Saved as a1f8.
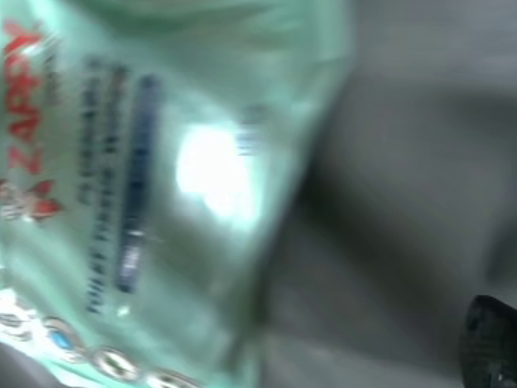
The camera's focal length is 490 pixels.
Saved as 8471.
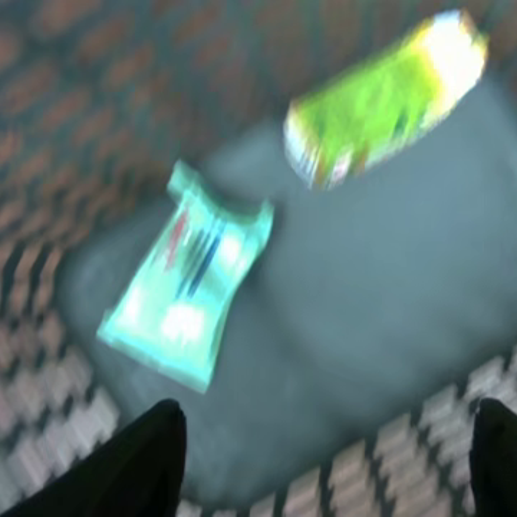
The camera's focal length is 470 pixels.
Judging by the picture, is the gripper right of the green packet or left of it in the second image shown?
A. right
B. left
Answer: A
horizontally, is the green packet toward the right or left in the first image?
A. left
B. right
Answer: A
